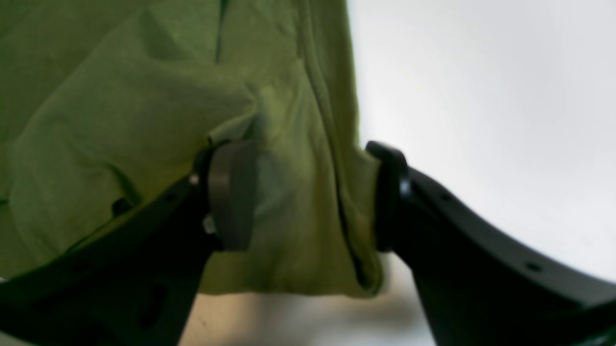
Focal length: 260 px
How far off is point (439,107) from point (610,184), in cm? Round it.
7cm
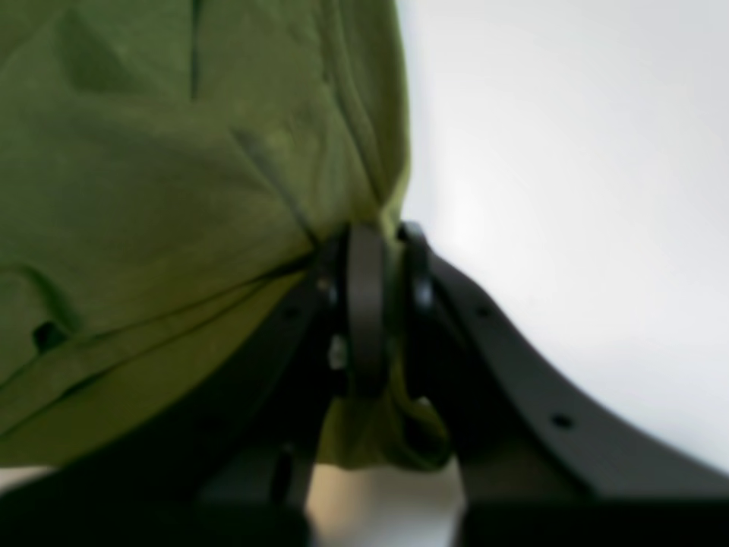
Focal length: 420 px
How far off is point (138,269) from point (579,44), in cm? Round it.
15cm
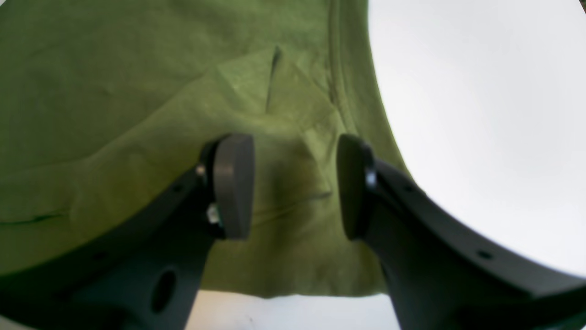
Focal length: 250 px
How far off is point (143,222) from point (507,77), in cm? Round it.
19cm
